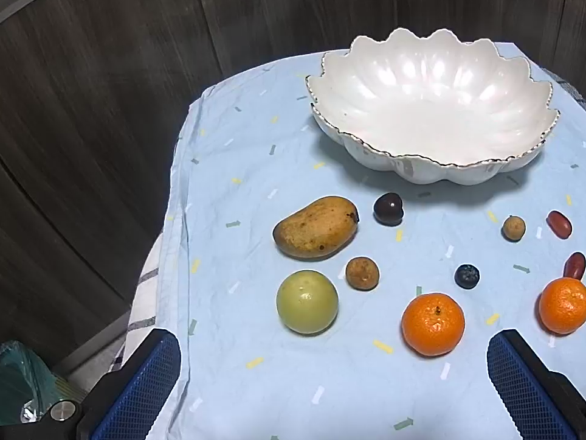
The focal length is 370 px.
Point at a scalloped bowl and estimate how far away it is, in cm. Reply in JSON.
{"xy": [437, 107], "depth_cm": 44.7}
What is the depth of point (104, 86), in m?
0.461
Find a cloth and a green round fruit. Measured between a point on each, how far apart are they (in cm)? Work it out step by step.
Cloth: pixel (289, 431), depth ≈ 23.6 cm
Green round fruit: pixel (306, 296), depth ≈ 26.4 cm
Difference in the image plane ≈ 9.6 cm
Depth difference = 26.4 − 23.6 = 2.8 cm
Straight-line distance = √(difference in the image plane² + depth difference²) = √(9.6² + 2.8²) = 10.0 cm
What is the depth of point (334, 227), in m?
0.314
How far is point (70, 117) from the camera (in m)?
0.448
